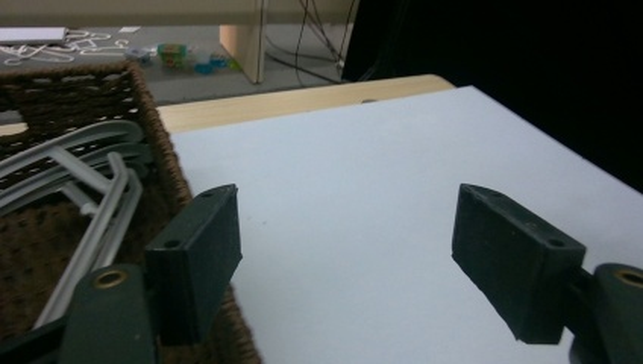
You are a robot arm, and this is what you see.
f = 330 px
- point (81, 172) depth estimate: 25.8 cm
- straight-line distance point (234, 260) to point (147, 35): 241.3 cm
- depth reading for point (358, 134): 48.6 cm
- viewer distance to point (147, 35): 204.5 cm
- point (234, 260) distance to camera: 9.4 cm
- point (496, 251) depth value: 8.3 cm
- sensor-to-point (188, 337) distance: 7.0 cm
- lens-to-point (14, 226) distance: 28.0 cm
